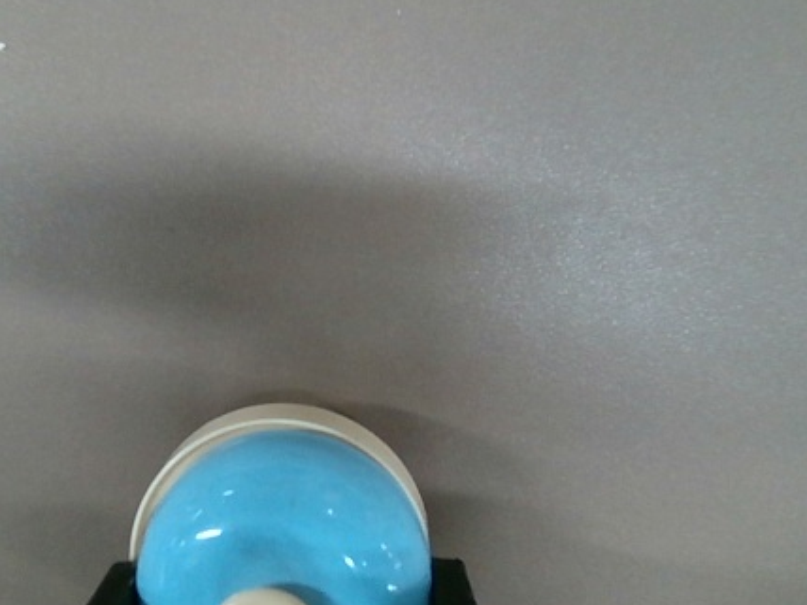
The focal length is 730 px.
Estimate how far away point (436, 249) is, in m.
0.170
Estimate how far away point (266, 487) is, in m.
0.130
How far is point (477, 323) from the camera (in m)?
0.171
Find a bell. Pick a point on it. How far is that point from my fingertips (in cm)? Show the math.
Where the fingertips would meet: pixel (286, 592), depth ≈ 16.4 cm
Bell: pixel (278, 598), depth ≈ 12.1 cm
Ahead = object depth - fingertip depth = 12.1 - 16.4 = -4.3 cm
Right of the fingertips ≈ 0.1 cm
Down from the fingertips ≈ -1.5 cm
Total distance = √(ahead² + right² + down²) = √((-4.3)² + 0.1² + (-1.5)²) = 4.6 cm
